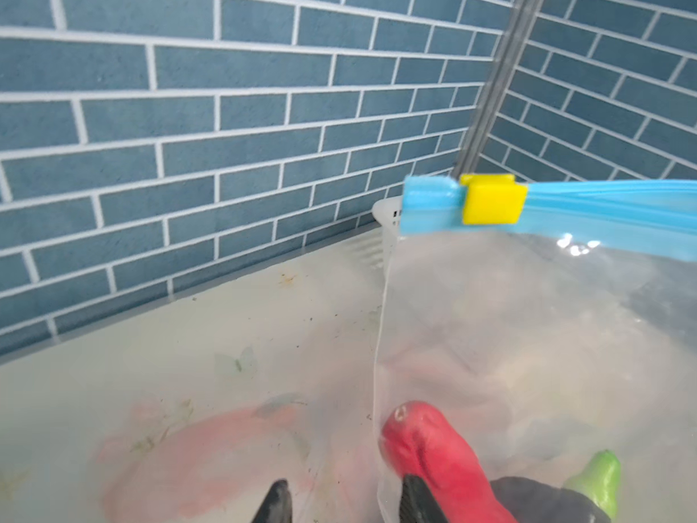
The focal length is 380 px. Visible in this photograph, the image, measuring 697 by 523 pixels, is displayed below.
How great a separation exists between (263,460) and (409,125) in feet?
1.732

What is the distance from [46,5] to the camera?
27.5 centimetres

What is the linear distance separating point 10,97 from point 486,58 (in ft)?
2.328

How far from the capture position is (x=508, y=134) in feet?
2.587

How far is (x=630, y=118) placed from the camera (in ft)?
2.108

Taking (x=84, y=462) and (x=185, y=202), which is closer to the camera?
(x=84, y=462)

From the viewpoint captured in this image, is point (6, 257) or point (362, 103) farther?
point (362, 103)

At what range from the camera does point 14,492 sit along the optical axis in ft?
0.922

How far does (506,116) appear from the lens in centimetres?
78.2

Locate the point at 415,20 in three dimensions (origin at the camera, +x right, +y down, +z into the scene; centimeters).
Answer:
(9.1, -31.0, 53.8)

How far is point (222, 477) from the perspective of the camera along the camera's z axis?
31.9 centimetres

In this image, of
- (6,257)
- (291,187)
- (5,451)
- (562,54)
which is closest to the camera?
(5,451)

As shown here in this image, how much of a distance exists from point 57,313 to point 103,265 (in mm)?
65

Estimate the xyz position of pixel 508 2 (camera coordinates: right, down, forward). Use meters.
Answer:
(0.276, -0.416, 0.676)

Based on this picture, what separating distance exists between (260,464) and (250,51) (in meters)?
0.372

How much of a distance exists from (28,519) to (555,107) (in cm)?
87.5

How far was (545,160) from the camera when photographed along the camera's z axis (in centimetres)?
75.1

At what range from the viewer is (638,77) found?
622 mm

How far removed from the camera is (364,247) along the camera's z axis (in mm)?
625

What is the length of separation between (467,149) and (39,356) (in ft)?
2.575

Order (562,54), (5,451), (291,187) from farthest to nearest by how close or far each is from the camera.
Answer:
(562,54), (291,187), (5,451)

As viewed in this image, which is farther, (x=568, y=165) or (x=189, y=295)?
(x=568, y=165)

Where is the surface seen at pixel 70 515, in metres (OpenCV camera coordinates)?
(-0.206, 0.175, 0.277)
